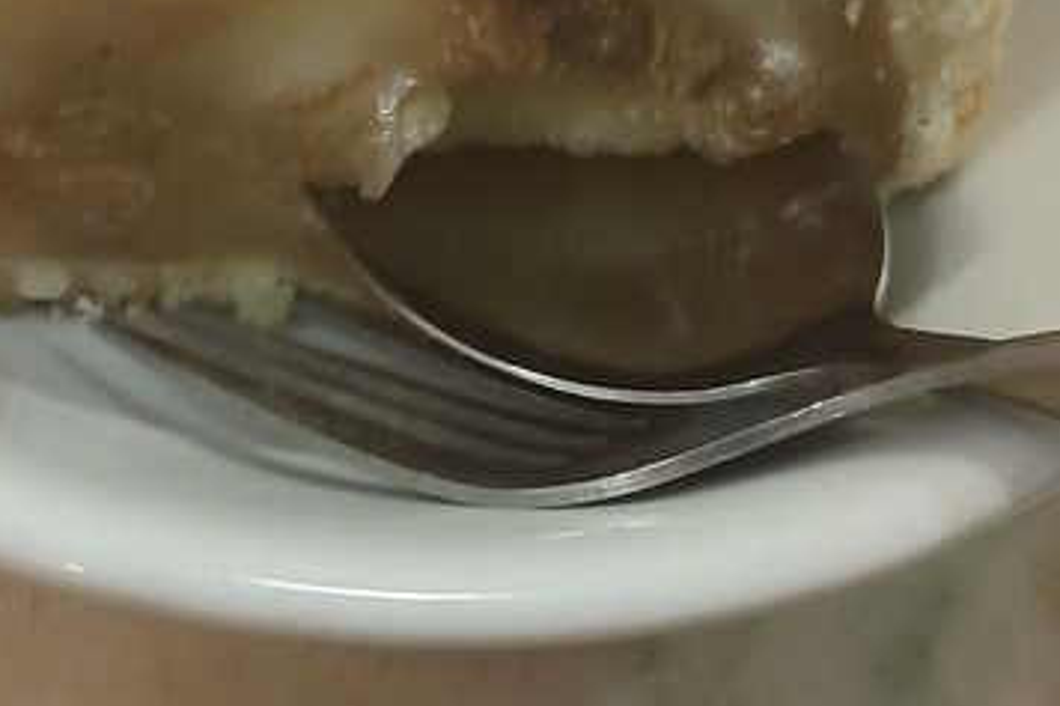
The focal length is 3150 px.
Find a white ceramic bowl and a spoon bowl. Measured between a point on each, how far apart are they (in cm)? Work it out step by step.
White ceramic bowl: pixel (55, 418), depth ≈ 25.3 cm
Spoon bowl: pixel (629, 263), depth ≈ 26.7 cm
Difference in the image plane ≈ 4.9 cm
Depth difference = 26.7 - 25.3 = 1.4 cm
Distance = √(difference in the image plane² + depth difference²) = √(4.9² + 1.4²) = 5.1 cm
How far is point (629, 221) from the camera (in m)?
0.271
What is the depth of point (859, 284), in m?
0.260
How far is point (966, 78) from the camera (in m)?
0.278
